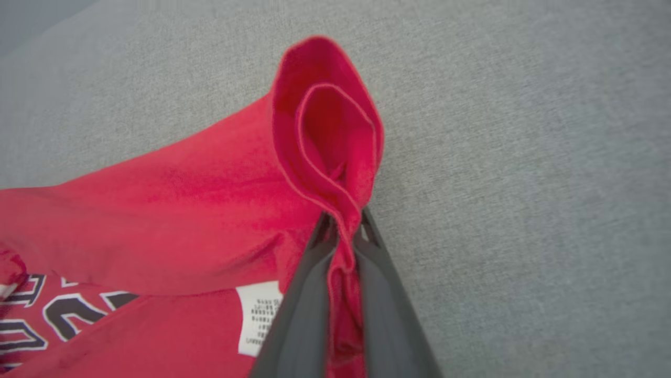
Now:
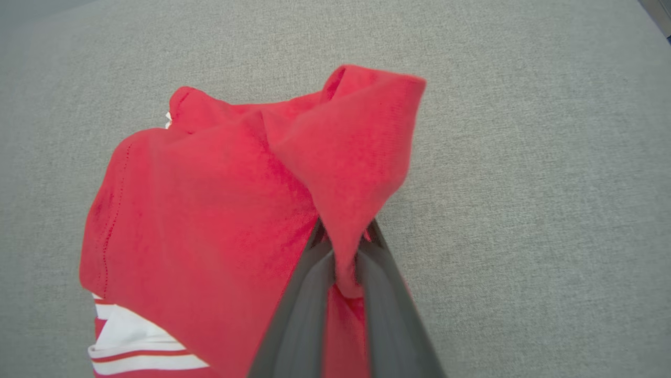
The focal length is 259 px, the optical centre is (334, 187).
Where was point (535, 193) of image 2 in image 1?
[522, 103]
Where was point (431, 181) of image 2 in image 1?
[394, 114]
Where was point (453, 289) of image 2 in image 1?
[437, 233]
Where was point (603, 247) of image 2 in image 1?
[621, 151]
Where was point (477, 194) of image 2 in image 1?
[451, 118]
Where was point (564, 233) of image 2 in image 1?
[568, 143]
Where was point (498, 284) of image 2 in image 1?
[493, 218]
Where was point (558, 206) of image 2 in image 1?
[554, 113]
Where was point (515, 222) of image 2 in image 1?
[502, 141]
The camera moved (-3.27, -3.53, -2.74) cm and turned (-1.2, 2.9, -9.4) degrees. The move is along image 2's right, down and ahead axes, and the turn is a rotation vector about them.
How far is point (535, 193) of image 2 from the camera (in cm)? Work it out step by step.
Match in image 1: (522, 103)
Lens distortion: small
Corrected for the turn = (522, 103) rotated by (1.2, -2.9, 9.4) degrees = (515, 130)
Disparity in y = 130 - 193 = -63 px
Pixels from centre = 130 - 187 = -57 px
Depth = (focal length × move down - pixels from centre × move ahead) / disparity = (259 × (-3.53) - (-57) × (-2.74)) / (-63) = (-914.27 - 156.18) / (-63) = -1070.45 / (-63) = 17.0 cm
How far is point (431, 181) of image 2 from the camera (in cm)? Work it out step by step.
Match in image 1: (394, 114)
Lens distortion: small
Corrected for the turn = (394, 114) rotated by (1.2, -2.9, 9.4) degrees = (392, 119)
Disparity in y = 119 - 181 = -62 px
Pixels from centre = 119 - 187 = -68 px
Depth = (focal length × move down - pixels from centre × move ahead) / disparity = (259 × (-3.53) - (-68) × (-2.74)) / (-62) = (-914.27 - 186.32) / (-62) = -1100.59 / (-62) = 17.8 cm
